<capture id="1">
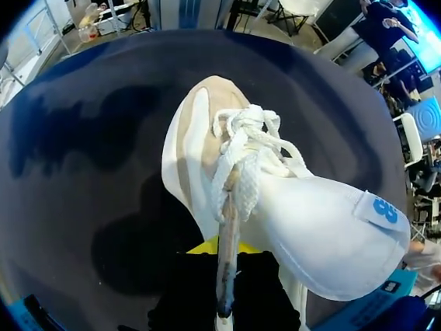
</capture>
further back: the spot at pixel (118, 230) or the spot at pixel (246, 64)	the spot at pixel (246, 64)
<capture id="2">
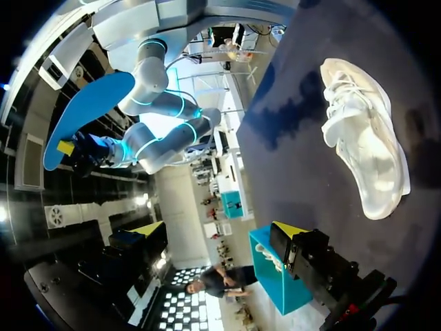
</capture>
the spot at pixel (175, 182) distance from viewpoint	6925 mm
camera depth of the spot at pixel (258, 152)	743 mm
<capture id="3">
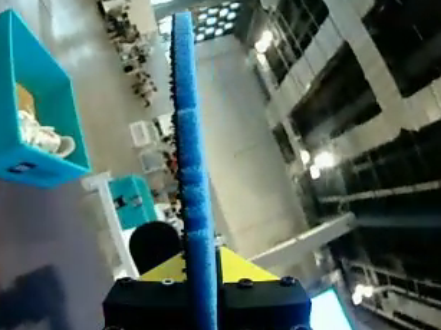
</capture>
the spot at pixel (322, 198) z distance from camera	8617 mm
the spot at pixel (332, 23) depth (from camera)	6058 mm
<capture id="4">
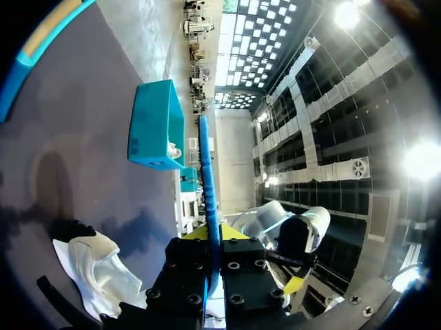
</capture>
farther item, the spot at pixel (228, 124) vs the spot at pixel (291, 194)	the spot at pixel (228, 124)
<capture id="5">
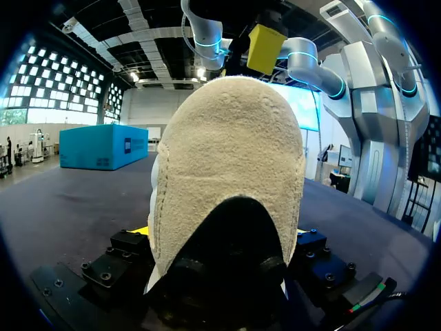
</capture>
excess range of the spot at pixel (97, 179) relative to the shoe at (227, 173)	211 mm
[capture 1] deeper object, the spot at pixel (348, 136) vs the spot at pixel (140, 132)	the spot at pixel (348, 136)
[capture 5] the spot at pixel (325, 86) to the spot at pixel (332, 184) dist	2166 mm
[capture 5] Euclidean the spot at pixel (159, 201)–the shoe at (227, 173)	27 mm
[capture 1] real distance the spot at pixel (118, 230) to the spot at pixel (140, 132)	128 mm
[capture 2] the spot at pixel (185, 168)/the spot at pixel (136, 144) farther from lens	the spot at pixel (185, 168)
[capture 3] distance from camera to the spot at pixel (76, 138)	759 mm
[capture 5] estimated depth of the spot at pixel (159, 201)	49 mm
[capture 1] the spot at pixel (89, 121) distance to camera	184 mm
